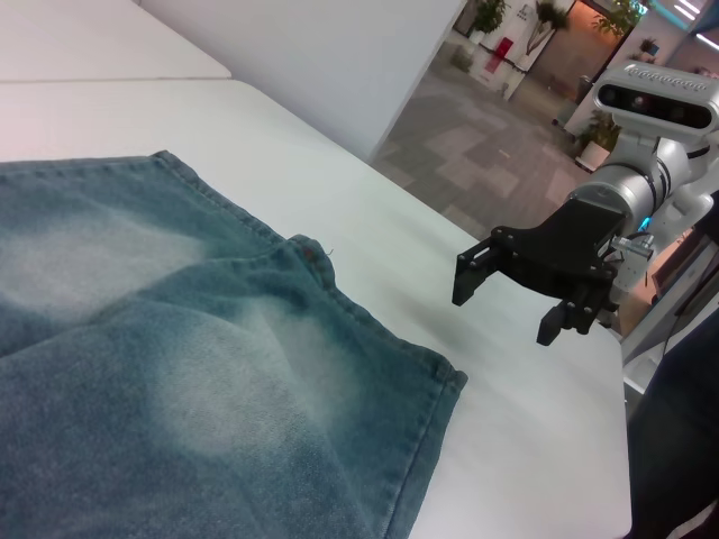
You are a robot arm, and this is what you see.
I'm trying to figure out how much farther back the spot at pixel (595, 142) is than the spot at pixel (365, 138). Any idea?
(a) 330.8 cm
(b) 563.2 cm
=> b
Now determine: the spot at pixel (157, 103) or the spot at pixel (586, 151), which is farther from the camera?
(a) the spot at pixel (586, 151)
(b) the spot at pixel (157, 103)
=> a
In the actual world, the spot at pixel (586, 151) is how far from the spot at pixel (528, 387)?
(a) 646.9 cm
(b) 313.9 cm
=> a
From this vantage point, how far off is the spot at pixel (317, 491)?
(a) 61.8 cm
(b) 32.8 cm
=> b
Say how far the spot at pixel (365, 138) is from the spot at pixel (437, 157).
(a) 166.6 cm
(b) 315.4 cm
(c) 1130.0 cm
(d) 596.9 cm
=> b
